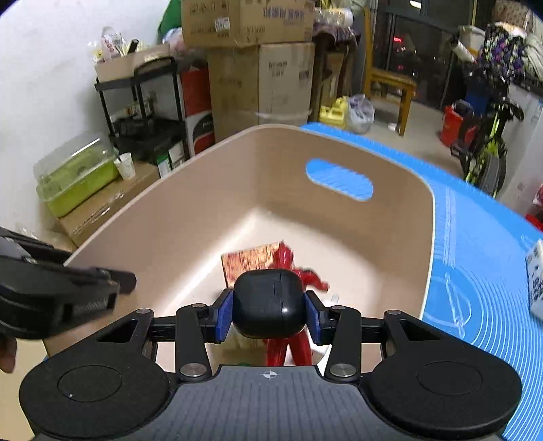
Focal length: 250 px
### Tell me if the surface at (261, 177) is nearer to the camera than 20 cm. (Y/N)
N.

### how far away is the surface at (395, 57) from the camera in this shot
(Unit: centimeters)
212.1 cm.

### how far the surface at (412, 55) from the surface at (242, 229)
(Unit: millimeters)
3153 mm.

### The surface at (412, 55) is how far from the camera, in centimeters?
200.3 cm.

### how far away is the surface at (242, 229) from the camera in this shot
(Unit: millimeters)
315 mm.

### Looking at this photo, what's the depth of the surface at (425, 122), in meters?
1.979 m.

